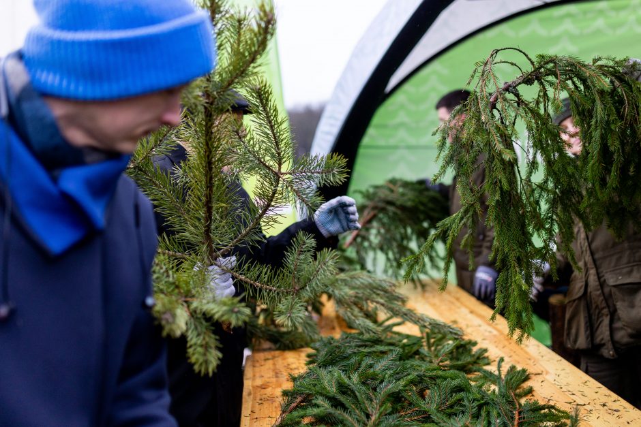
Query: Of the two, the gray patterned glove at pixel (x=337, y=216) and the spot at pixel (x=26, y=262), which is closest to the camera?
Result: spot at pixel (x=26, y=262)
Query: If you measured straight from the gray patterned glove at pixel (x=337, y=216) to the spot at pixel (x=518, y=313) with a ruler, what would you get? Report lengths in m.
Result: 0.46
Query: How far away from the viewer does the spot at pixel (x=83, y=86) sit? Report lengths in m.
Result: 1.24
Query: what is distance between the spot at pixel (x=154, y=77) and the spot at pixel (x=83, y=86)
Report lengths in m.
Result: 0.11
